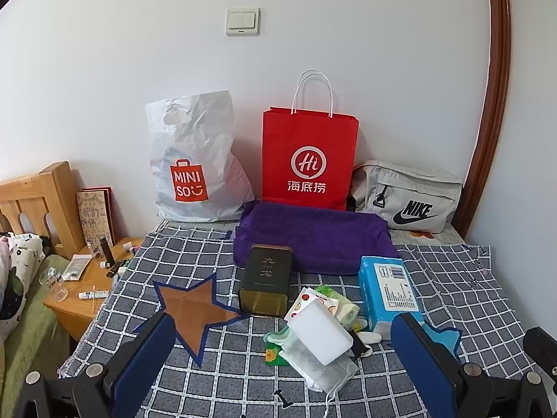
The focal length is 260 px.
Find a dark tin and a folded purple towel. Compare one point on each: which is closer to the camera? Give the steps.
Dark tin: pixel (266, 279), depth ≈ 41.5 cm
Folded purple towel: pixel (313, 239), depth ≈ 61.0 cm
Compare the depths: 41.5 < 61.0
Closer to the camera: dark tin
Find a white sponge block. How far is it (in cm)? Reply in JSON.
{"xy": [319, 333], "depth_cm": 31.9}
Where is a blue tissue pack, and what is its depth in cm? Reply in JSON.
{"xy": [388, 291], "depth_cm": 41.3}
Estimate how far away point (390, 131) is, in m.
0.673
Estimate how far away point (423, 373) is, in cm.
7.6
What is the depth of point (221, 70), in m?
0.570
